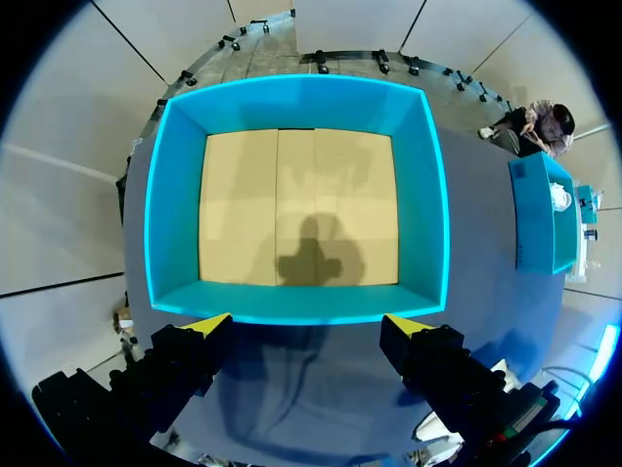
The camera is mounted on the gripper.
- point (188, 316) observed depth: 13.1 inches
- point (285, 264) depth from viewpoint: 13.3 inches
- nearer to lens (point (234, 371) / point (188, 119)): point (188, 119)
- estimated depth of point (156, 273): 8.4 inches
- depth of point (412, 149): 10.7 inches
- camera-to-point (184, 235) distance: 11.4 inches
